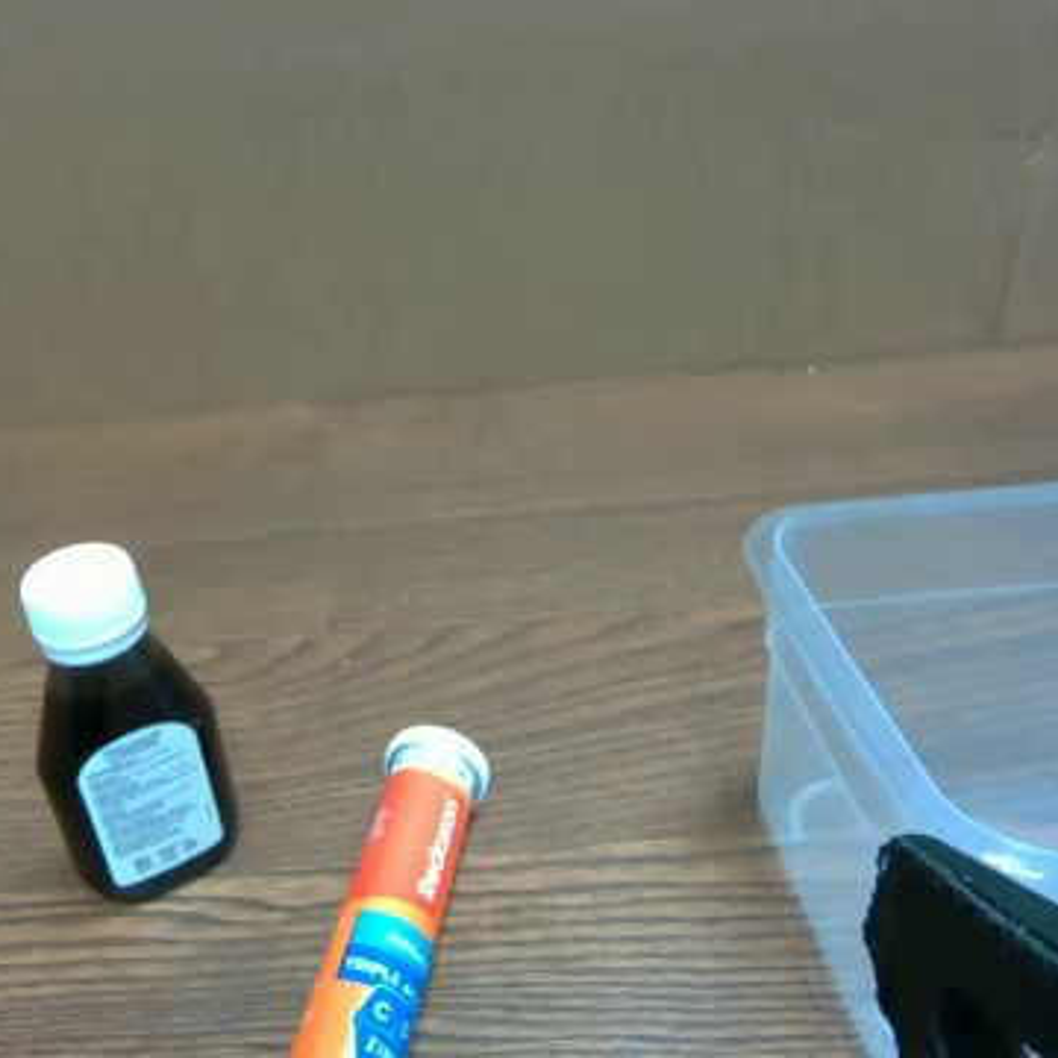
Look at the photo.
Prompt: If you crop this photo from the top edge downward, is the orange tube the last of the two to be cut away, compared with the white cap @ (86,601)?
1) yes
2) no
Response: 1)

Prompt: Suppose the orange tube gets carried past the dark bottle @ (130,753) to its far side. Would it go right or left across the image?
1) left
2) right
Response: 1)

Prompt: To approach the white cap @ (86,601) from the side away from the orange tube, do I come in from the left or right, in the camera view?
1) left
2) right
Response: 1)

